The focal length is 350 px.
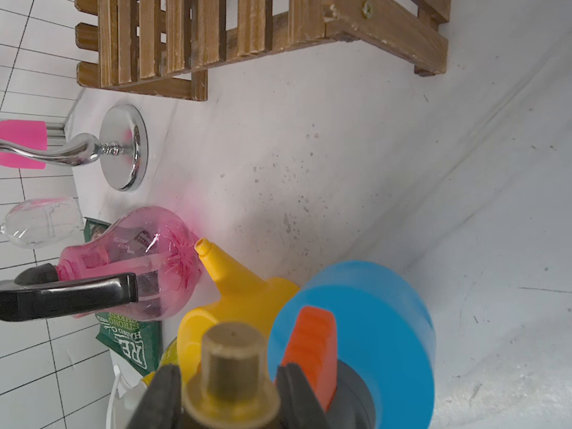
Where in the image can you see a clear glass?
(40,224)

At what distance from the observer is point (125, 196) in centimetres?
63.0

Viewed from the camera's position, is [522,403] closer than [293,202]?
Yes

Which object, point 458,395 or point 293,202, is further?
point 293,202

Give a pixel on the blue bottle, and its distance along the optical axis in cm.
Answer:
[381,359], 20.1 cm

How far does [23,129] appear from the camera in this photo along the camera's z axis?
0.51 metres

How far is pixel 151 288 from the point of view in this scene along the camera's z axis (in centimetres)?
43.8

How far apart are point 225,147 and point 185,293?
195 millimetres

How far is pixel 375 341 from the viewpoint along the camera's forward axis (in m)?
0.20

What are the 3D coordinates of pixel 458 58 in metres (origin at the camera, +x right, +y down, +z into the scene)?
(0.130, -0.113, 0.286)

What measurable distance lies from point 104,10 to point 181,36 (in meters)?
0.14

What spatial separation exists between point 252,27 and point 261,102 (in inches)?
7.62

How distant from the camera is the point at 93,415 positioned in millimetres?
731

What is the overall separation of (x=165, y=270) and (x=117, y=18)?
0.29 m

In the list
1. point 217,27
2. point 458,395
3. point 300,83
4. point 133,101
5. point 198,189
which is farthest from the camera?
point 133,101

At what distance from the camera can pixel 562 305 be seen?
0.27 meters

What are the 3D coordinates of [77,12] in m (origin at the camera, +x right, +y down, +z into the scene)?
(-0.375, -0.339, 0.551)

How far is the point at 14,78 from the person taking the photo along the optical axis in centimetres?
62.1

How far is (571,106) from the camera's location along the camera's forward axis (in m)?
0.25
